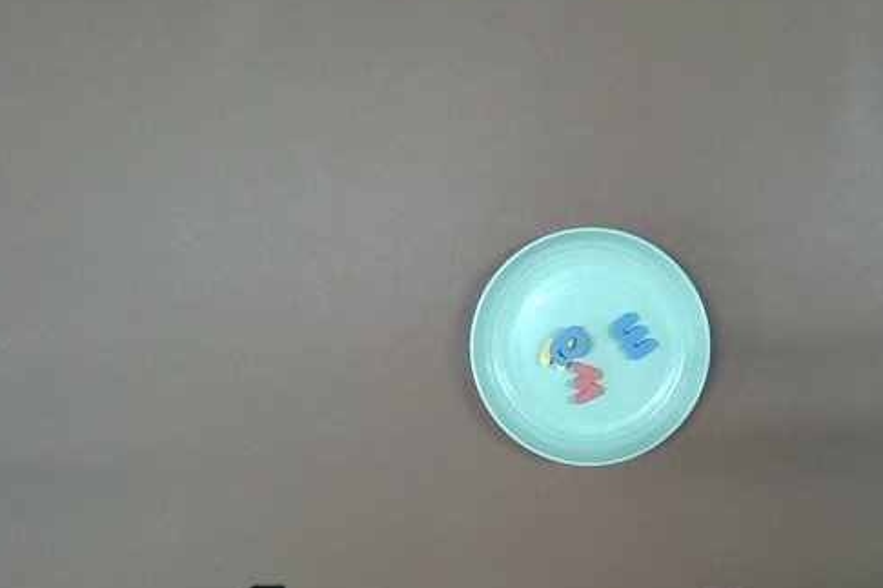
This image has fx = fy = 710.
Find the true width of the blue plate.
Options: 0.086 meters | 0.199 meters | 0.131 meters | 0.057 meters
0.199 meters
